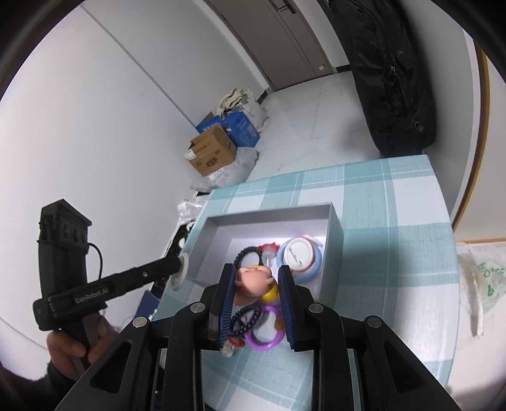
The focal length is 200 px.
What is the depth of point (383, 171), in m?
0.23
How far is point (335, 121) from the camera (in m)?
1.09
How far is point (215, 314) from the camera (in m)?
0.07
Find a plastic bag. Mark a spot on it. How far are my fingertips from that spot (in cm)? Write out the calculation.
Where the fingertips would meet: at (259, 273), depth ≈ 12.9 cm
Plastic bag: at (236, 173), depth ≈ 112.8 cm
Forward = object depth - fingertip depth = 112.8 - 12.9 = 99.9 cm
Right of the fingertips ≈ -12.6 cm
Down from the fingertips ≈ -30.9 cm
Straight-line distance = √(forward² + right² + down²) = √(99.9² + (-12.6)² + (-30.9)²) = 105.3 cm
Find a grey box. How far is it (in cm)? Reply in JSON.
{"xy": [225, 234], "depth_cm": 30.6}
